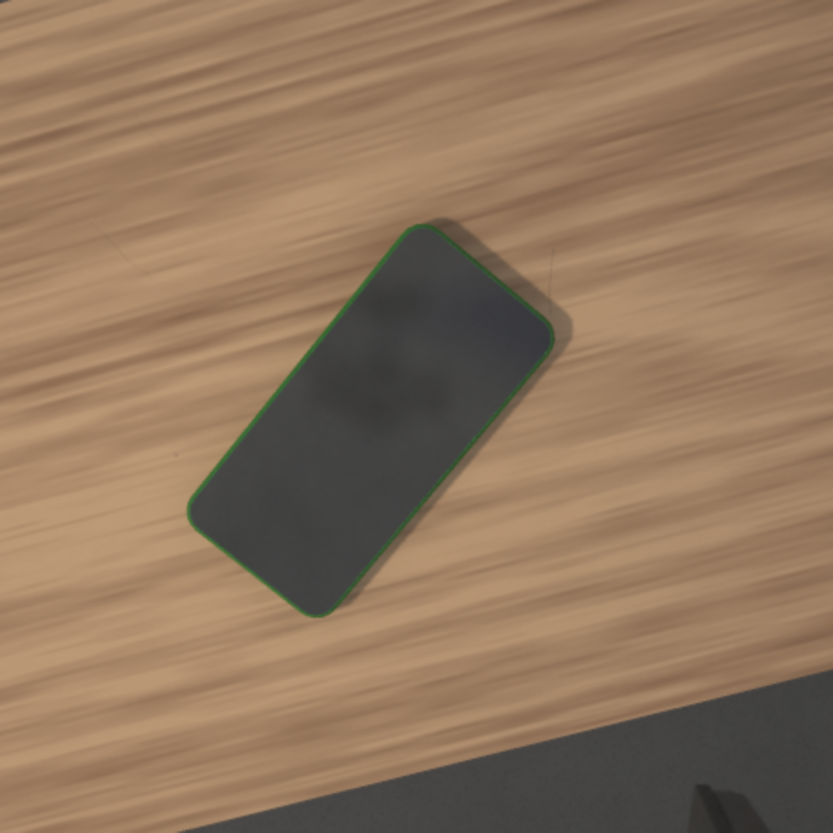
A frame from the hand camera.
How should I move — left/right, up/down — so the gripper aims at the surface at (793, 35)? right: 6.5 inches; up: 4.2 inches
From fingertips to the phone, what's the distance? approx. 10.9 inches
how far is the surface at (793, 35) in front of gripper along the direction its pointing approx. 12.2 inches
